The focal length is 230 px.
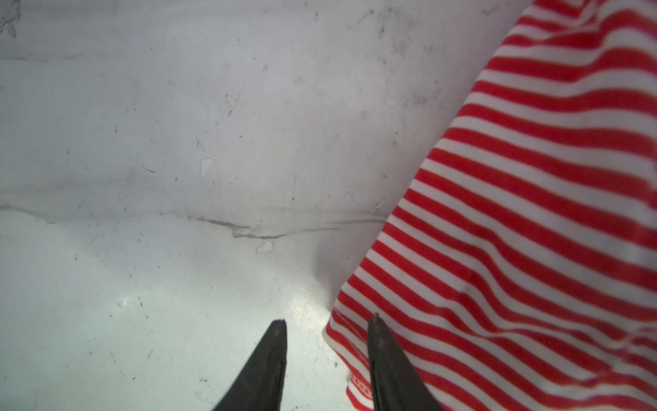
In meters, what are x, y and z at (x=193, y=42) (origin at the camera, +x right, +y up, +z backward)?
(-0.072, 0.081, -0.127)

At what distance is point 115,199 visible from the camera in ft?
0.459

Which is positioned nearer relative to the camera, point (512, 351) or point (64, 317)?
point (512, 351)

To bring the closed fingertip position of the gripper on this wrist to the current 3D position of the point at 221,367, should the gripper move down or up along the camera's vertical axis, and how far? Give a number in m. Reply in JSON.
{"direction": "down", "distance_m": 0.041}

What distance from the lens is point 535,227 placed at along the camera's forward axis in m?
0.080

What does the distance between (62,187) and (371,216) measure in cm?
19.2

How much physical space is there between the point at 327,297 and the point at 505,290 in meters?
0.078

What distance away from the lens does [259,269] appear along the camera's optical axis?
0.130 metres

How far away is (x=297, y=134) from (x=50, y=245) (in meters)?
0.177

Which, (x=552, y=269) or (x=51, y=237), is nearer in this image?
(x=552, y=269)

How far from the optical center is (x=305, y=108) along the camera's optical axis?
0.120 metres

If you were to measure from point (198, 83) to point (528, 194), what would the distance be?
0.160m

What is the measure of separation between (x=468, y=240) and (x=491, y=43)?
86 mm

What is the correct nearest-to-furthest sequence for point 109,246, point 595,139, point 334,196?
1. point 595,139
2. point 334,196
3. point 109,246

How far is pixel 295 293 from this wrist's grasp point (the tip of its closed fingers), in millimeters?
36

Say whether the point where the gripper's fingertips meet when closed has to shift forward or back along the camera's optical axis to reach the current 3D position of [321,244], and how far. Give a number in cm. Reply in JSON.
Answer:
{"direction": "forward", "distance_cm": 2.8}

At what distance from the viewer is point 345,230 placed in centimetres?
12.1

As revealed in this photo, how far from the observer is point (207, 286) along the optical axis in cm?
13.5

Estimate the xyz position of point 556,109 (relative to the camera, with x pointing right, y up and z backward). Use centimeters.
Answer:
(8.0, 3.0, -7.9)

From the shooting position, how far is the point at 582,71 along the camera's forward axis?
7.7 cm

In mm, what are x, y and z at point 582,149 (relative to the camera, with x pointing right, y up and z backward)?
(85, 16, -76)

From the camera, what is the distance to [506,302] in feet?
0.274

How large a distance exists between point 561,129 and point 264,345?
0.401 feet

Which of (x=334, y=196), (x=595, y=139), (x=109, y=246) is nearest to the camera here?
(x=595, y=139)

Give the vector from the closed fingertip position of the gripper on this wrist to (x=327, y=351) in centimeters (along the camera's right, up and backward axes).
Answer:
(0.1, -2.7, -3.2)

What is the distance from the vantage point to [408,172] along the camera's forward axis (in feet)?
0.375

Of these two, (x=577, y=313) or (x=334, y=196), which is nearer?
(x=577, y=313)
